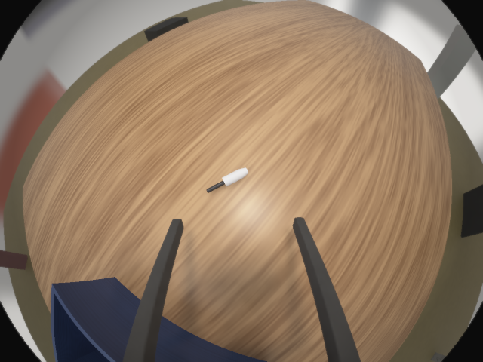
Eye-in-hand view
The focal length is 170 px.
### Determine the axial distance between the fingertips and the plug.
47 mm.

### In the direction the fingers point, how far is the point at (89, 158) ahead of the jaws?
96 mm.

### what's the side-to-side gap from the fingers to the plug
7 mm to the left.

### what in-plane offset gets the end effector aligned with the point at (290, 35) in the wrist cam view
127 mm to the right and 239 mm up.

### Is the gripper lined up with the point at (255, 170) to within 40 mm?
Yes.

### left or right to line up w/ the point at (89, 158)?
Left.

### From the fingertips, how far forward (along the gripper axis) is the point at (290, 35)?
334 mm.

